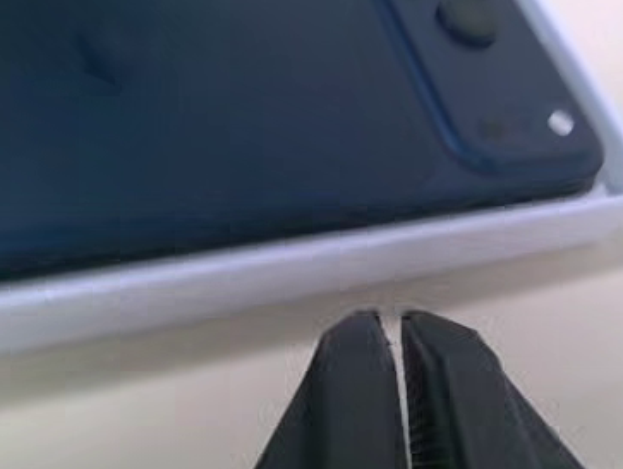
So how far away from us is the shallow white box near [220, 280] in this picture? No need to be exact. Reply in plain English. It's roughly 0.12m from the lens.
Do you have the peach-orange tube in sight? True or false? False
What distance is pixel [467, 43] from the camera at? No need to be exact. Reply in plain English. I'd estimate 0.17m.
Measure how far pixel [117, 291] and pixel [493, 229] are from each other. No need to be exact. Reply in plain English. About 0.08m.
